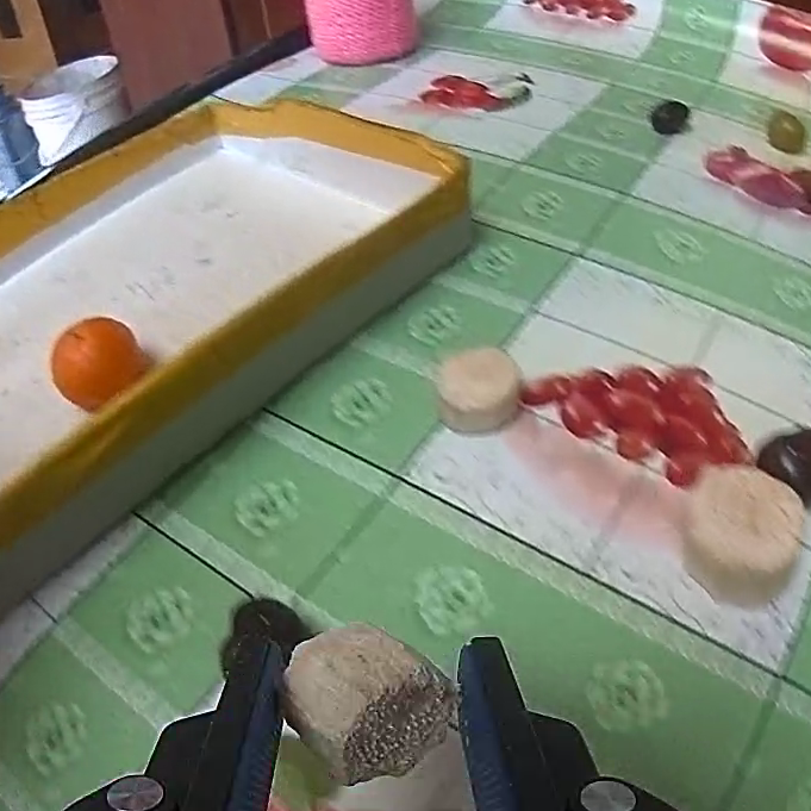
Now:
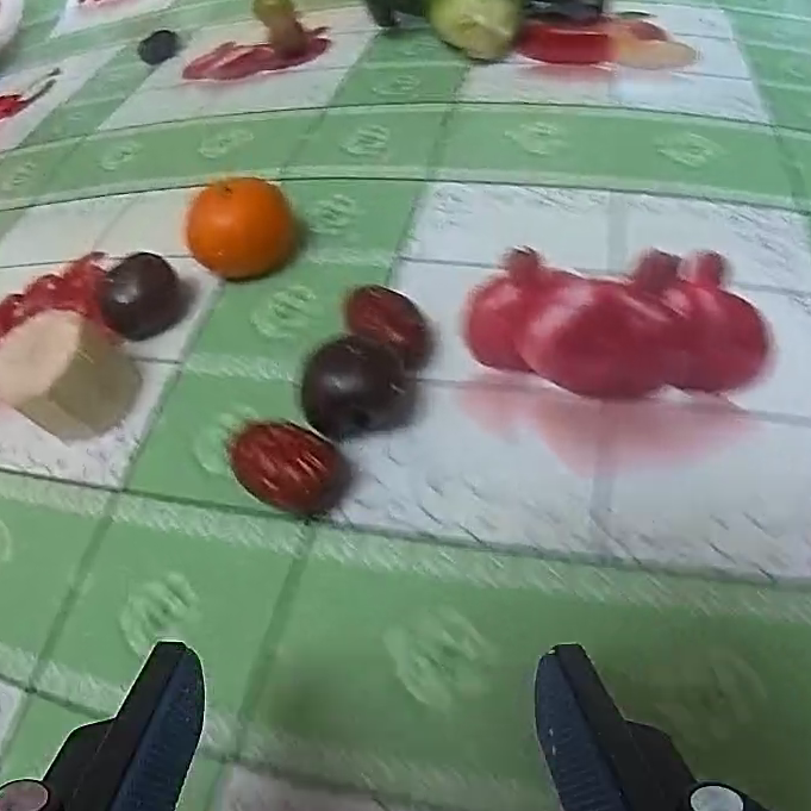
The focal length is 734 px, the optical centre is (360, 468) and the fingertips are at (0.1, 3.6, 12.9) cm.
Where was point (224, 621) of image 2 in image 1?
out of view
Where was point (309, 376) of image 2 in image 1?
out of view
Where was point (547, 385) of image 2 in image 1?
out of view
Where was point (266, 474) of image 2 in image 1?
out of view
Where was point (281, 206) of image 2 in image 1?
out of view
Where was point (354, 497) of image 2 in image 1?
out of view
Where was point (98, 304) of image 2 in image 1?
[763, 462]
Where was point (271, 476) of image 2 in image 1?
out of view
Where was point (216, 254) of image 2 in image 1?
out of view
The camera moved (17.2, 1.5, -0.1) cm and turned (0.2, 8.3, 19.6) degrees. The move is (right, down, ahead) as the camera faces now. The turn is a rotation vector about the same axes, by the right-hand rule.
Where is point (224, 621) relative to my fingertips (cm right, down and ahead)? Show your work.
Same point in image 1: out of view, so can't triangulate
Estimated depth ≈ 16.5 cm
Right of the camera ≈ -3.2 cm
Down from the camera ≈ 3.5 cm
From the fingertips = (right, down, depth) - fingertips = (-3.2, 3.5, 16.5) - (0.1, 3.6, 12.9) = (-3.3, -0.1, 3.6) cm
Between the fingers? no
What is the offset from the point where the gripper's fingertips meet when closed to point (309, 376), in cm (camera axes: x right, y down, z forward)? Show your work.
Same point in image 1: out of view, so can't triangulate
Estimated depth ≈ 17.9 cm
Right of the camera = (x - centre x) × depth / focal length = (309 - 360) × 17.9 / 734 = -1.2 cm
Down from the camera = (y - centre y) × depth / focal length = (376 - 468) × 17.9 / 734 = -2.2 cm
From the fingertips = (right, down, depth) - fingertips = (-1.2, -2.2, 17.9) - (0.1, 3.6, 12.9) = (-1.3, -5.8, 5.0) cm
Between the fingers? no
